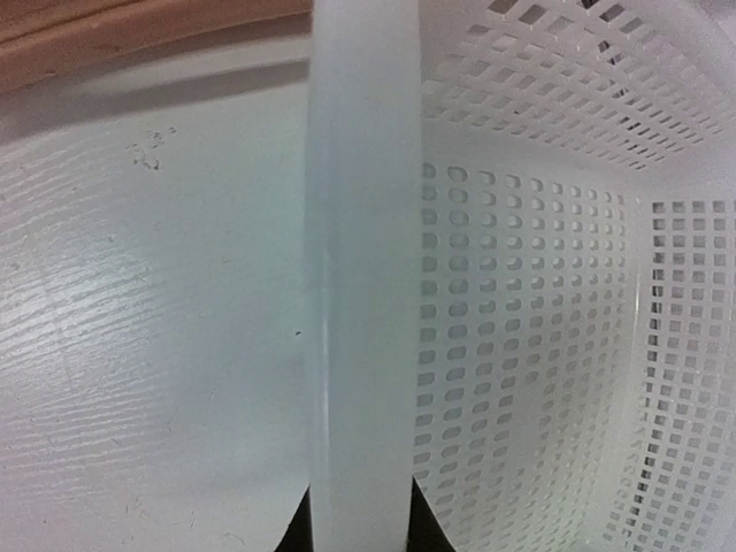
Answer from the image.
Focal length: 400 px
[request] does the camera sit more than 0.07 m from the spot at x=227, y=523
Answer yes or no.
[reply] yes
[request] Between the spot at x=227, y=137 and the spot at x=552, y=475, what's closest to the camera?
[reply] spot at x=227, y=137
[request] What's the length of the vector from the spot at x=227, y=523 to the spot at x=513, y=446, in meters? Round it.
[reply] 0.15
[request] distance the spot at x=535, y=259 and the spot at x=227, y=137
Report lengths in meters. Round it.
[reply] 0.15
[request] In this image, which is closer: the spot at x=89, y=330 or the spot at x=535, y=259?
[reply] spot at x=89, y=330
[request] the spot at x=513, y=446 or the spot at x=254, y=174 nearer to camera
[reply] spot at x=254, y=174
